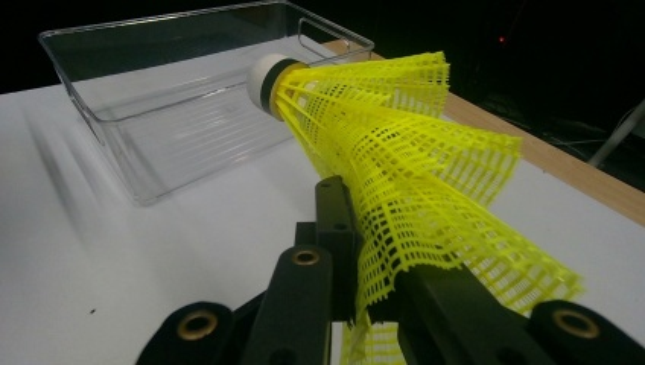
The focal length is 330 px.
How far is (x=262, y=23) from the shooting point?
0.413 m

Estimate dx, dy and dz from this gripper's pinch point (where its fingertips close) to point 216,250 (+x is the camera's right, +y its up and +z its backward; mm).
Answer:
(-82, -39, -120)

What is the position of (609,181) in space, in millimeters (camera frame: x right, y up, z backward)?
(323, 2, -367)

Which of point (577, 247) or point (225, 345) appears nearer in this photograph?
point (225, 345)

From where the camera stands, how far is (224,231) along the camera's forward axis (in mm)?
244

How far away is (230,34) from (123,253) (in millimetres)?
285

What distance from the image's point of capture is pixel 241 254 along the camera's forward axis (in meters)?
0.232

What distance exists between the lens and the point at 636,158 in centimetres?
151.6

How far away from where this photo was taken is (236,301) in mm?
207

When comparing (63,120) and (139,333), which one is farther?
(63,120)

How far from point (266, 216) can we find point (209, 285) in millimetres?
68

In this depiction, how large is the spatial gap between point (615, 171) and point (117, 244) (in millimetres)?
1949

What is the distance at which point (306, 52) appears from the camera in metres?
0.466

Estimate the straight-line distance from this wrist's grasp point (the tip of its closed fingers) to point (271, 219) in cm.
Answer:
15.4

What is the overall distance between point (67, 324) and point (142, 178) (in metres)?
0.102

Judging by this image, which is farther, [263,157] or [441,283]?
[263,157]

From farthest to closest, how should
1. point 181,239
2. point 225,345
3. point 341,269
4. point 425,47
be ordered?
point 425,47, point 181,239, point 341,269, point 225,345

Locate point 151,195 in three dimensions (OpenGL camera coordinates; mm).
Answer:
(-133, -9, -257)

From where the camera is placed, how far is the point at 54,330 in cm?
18.4

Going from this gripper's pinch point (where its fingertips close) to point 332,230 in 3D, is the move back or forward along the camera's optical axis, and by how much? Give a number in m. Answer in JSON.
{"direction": "back", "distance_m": 0.036}

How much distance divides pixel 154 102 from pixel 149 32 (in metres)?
0.069

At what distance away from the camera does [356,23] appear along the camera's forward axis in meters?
1.359

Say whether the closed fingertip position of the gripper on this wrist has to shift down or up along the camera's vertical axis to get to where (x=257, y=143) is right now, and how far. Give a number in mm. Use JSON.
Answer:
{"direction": "up", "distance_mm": 46}

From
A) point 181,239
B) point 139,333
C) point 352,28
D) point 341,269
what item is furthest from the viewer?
point 352,28

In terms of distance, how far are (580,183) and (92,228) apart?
1.524 ft

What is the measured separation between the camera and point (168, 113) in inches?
8.60

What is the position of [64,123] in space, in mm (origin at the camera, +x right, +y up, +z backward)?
(-245, 57, -313)
